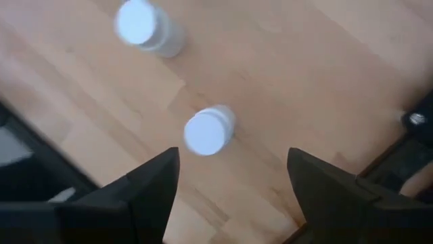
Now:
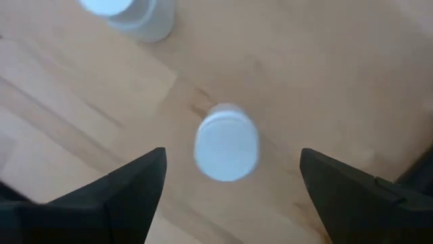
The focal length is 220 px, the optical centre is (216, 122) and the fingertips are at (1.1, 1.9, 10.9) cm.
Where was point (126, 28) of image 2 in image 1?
[149, 49]
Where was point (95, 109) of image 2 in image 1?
[126, 103]
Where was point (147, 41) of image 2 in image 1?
[164, 57]
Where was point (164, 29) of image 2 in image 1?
[177, 48]
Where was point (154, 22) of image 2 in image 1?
[169, 44]
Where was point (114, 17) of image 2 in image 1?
[142, 44]
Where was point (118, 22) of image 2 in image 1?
[144, 46]
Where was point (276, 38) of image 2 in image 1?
[257, 55]
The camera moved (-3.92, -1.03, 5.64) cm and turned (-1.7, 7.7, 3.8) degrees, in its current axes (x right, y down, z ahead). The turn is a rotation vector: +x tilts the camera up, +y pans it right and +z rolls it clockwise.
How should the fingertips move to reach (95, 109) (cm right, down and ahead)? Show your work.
In image 1: (126, 103)
Lens distortion: small
With the camera's turn undone = (126, 103) rotated by (1.7, -7.7, -3.8) degrees = (88, 102)
Disparity in x = 88 - 95 = -7 px, too small to triangulate
Depth by eye: about 19.3 cm
Right of the camera = (x - centre x) * depth / focal length = (95 - 216) * 19.3 / 220 = -10.6 cm
Down from the camera = (y - centre y) * depth / focal length = (109 - 122) * 19.3 / 220 = -1.1 cm
From the fingertips = (right, down, depth) - fingertips = (-10.6, -1.1, 19.3) - (1.1, 1.9, 10.9) = (-11.7, -3.0, 8.4) cm
Would the fingertips close on that exact spot? no
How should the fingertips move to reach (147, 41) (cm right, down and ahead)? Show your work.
In image 1: (164, 57)
Lens distortion: small
With the camera's turn undone = (164, 57) rotated by (1.7, -7.7, -3.8) degrees = (126, 52)
Disparity in x = 126 - 147 = -21 px
Pixels from centre = 126 - 216 = -90 px
Depth = (focal length * move right - pixels from centre * move ahead) / disparity = (220 * (-3.92) - (-90) * 5.64) / (-21) = (-862.4 - (-507.6)) / (-21) = -354.8 / (-21) = 16.9 cm
Right of the camera = (x - centre x) * depth / focal length = (147 - 216) * 16.9 / 220 = -5.3 cm
Down from the camera = (y - centre y) * depth / focal length = (41 - 122) * 16.9 / 220 = -6.2 cm
From the fingertips = (right, down, depth) - fingertips = (-5.3, -6.2, 16.9) - (1.1, 1.9, 10.9) = (-6.4, -8.1, 6.0) cm
Would the fingertips close on that exact spot? no
